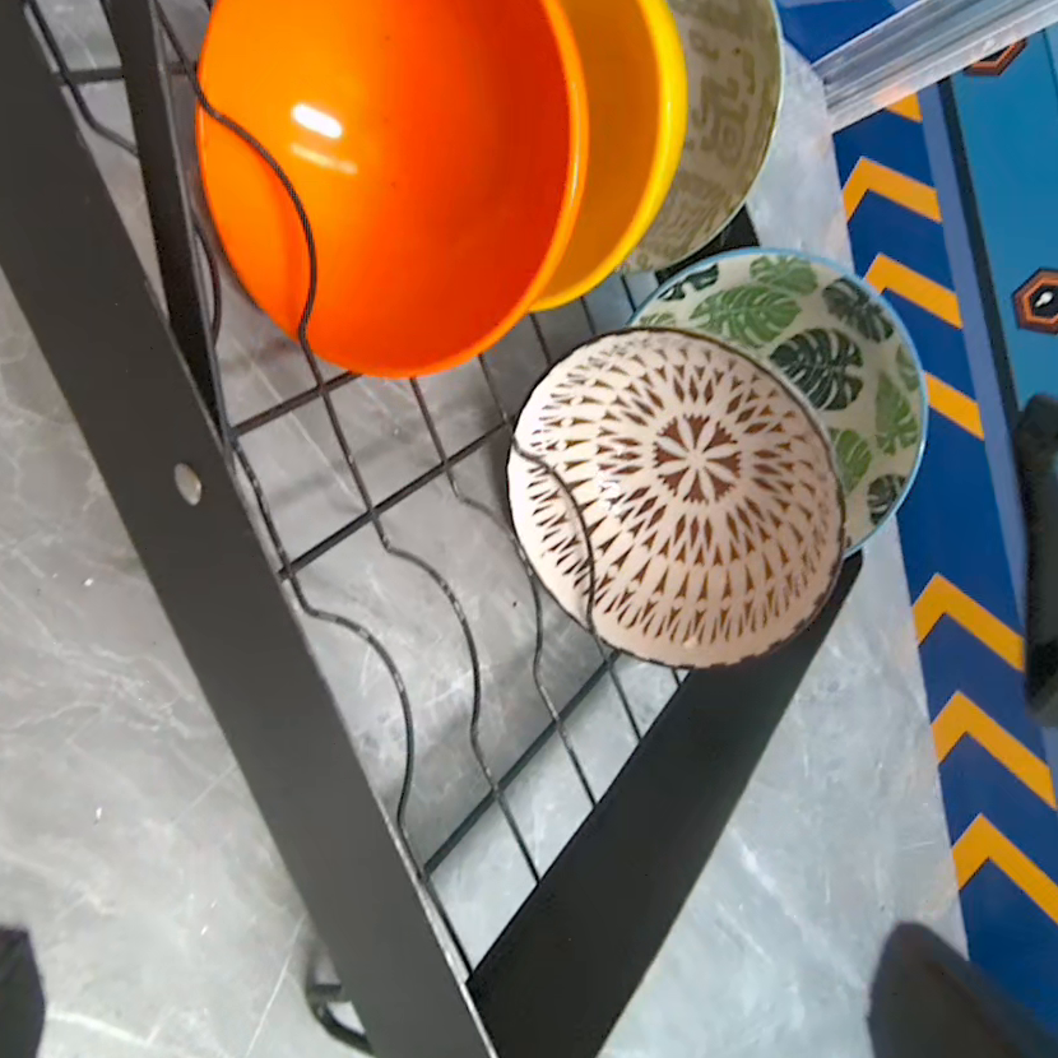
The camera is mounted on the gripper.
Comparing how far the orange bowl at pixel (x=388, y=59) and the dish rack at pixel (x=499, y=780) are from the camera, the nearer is the orange bowl.
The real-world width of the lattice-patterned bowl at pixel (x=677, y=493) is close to 113 mm.
